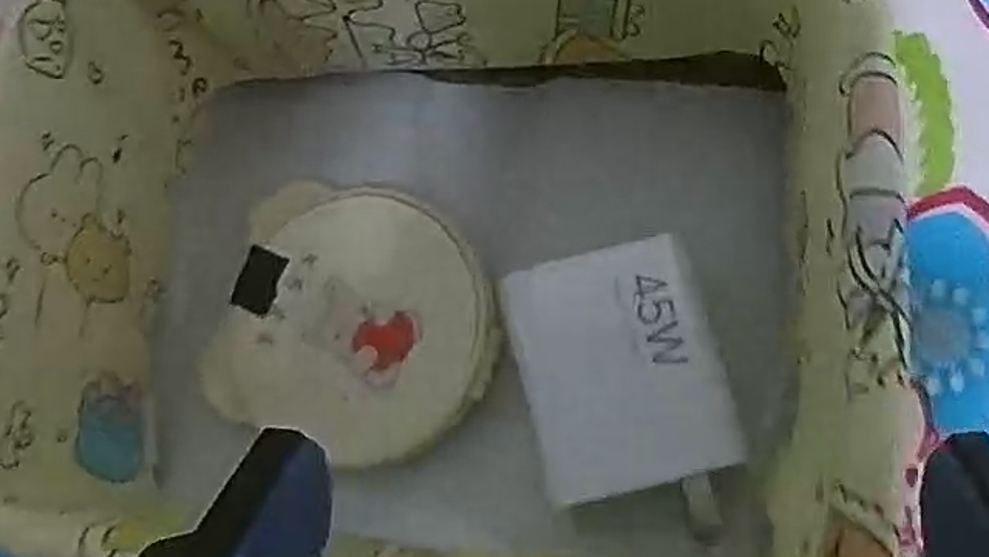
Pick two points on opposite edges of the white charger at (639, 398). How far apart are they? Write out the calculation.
Actual size: about 4.4 cm
Endpoints: (533, 425), (725, 377)
Apparent size = sqrt((725 - 533)^2 + (425 - 377)^2) = 198 px
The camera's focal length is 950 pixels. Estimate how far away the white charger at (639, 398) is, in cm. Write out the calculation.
Distance = focal length * actual size / apparent size = 950 * 4.4 / 198 = 21.1 cm
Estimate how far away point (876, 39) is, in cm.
16.7
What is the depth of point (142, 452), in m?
0.232
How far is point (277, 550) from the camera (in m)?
0.098
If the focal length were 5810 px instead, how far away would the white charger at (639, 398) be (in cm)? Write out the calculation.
Distance = focal length * actual size / apparent size = 5810 * 4.4 / 198 = 129.1 cm
